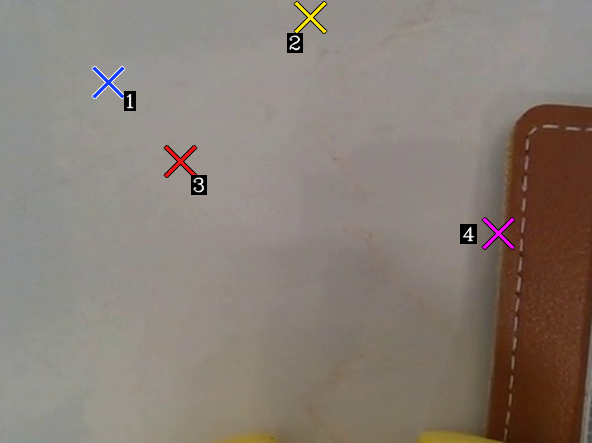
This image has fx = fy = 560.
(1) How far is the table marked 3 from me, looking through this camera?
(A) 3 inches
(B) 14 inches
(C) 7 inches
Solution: A
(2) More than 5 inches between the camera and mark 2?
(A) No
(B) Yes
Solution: A
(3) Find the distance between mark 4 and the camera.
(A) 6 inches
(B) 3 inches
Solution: B
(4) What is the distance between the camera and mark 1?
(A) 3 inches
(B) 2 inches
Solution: A
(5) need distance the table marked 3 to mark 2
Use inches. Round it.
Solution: 1 inch
